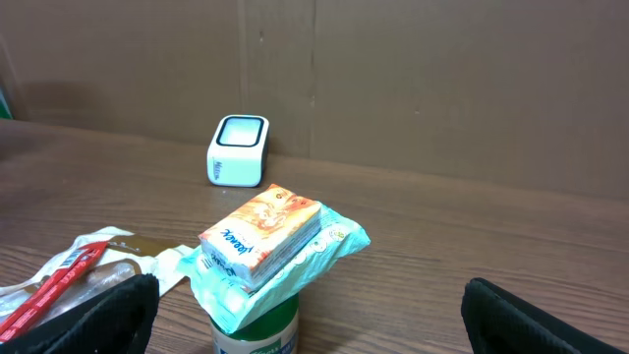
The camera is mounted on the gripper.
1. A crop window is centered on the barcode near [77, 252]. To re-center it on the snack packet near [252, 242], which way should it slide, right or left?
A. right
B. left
A.
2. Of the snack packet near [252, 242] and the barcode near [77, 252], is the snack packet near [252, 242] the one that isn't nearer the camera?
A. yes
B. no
B.
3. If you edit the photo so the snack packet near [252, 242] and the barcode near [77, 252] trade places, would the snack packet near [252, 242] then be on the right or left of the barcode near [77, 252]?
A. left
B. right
A.
